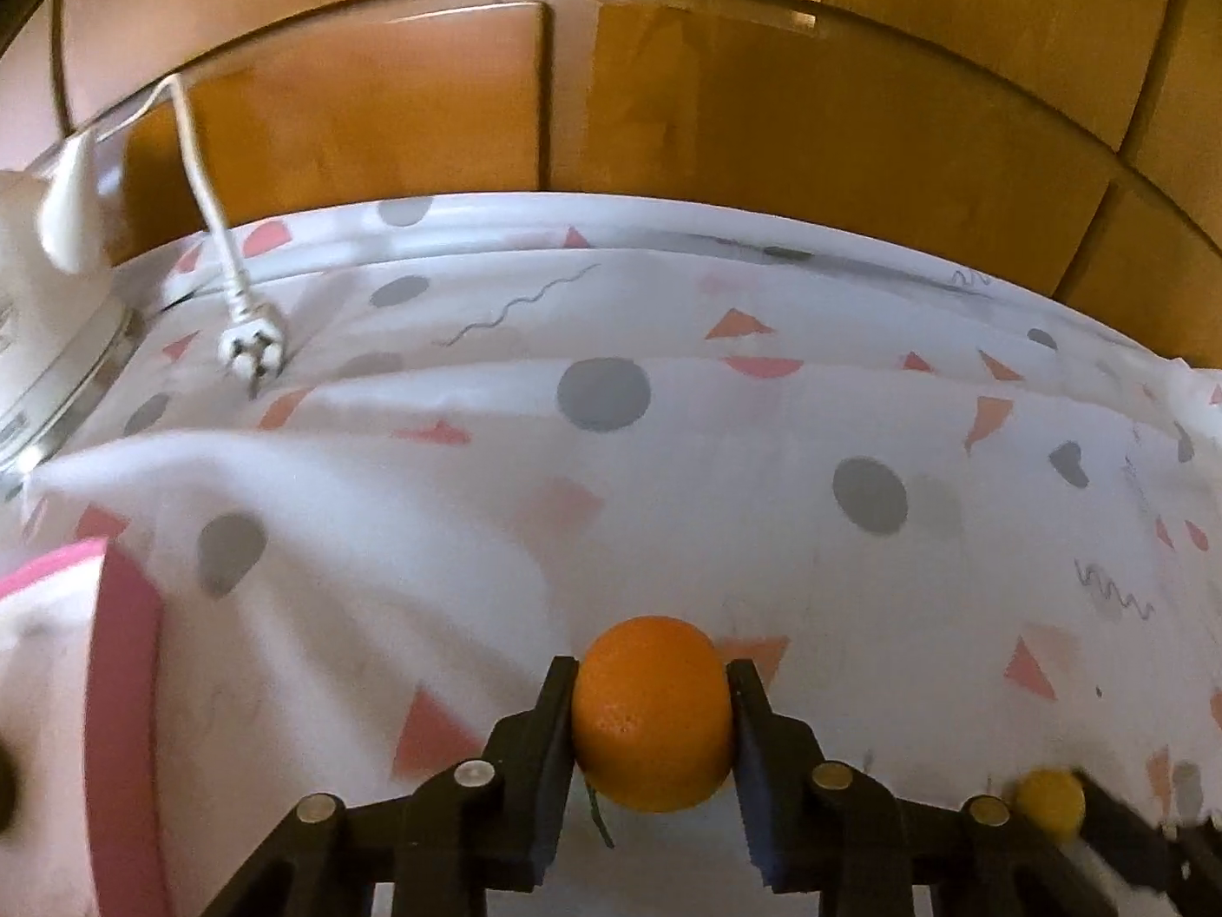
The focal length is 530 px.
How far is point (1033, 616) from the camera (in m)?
0.160
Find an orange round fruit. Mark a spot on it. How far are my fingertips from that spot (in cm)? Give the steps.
Where the fingertips would meet: at (648, 669), depth ≈ 13.1 cm
Orange round fruit: at (652, 700), depth ≈ 9.3 cm
Forward = object depth - fingertip depth = 9.3 - 13.1 = -3.8 cm
Right of the fingertips ≈ 0.1 cm
Down from the fingertips ≈ -0.4 cm
Straight-line distance = sqrt(forward^2 + right^2 + down^2) = sqrt((-3.8)^2 + 0.1^2 + (-0.4)^2) = 3.8 cm
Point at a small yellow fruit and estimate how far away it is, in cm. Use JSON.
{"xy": [1047, 794], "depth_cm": 11.0}
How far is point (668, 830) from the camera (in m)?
0.112
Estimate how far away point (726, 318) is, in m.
0.224
